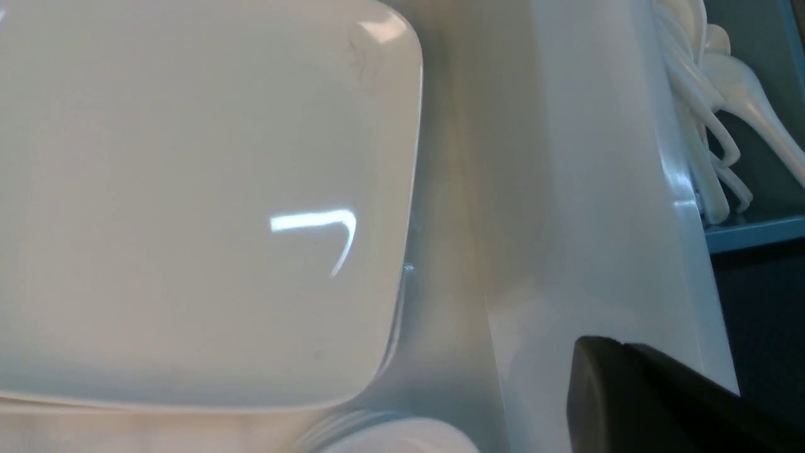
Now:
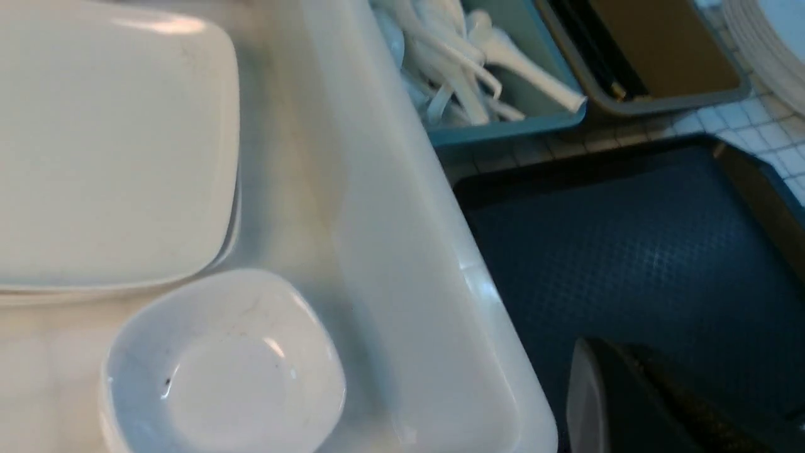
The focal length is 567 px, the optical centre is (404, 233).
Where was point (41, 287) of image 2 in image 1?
[147, 403]
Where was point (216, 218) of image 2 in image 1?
[372, 307]
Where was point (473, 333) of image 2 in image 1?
out of view
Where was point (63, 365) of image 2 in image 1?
out of view
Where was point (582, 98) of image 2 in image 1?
out of view
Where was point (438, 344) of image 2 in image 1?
out of view
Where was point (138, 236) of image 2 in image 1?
[268, 316]
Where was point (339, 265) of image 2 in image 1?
[496, 359]
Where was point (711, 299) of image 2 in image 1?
out of view
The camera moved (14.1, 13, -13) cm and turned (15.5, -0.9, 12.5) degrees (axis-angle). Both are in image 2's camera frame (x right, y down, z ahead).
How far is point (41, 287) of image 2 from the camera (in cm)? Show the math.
Same point in image 1: (147, 403)
Lens distortion: small
Without the rotation = (147, 403) rotated by (-15.5, 0.9, -12.5) degrees = (188, 649)
Parallax in y = 649 - 287 = 362 px
Pixels from centre = 649 - 233 = 416 px
Depth = (focal length * move down - pixels from centre * move ahead) / parallax = (567 * 13 - 416 * (-13)) / 362 = (7371 - (-5408)) / 362 = 12779 / 362 = 35.3 cm
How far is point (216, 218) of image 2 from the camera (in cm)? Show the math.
Same point in image 1: (372, 307)
Lens distortion: small
Without the rotation = (372, 307) rotated by (-15.5, 0.9, -12.5) degrees = (414, 476)
Parallax in y = 476 - 218 = 258 px
Pixels from centre = 476 - 233 = 243 px
Depth = (focal length * move down - pixels from centre * move ahead) / parallax = (567 * 13 - 243 * (-13)) / 258 = (7371 - (-3159)) / 258 = 10530 / 258 = 40.8 cm
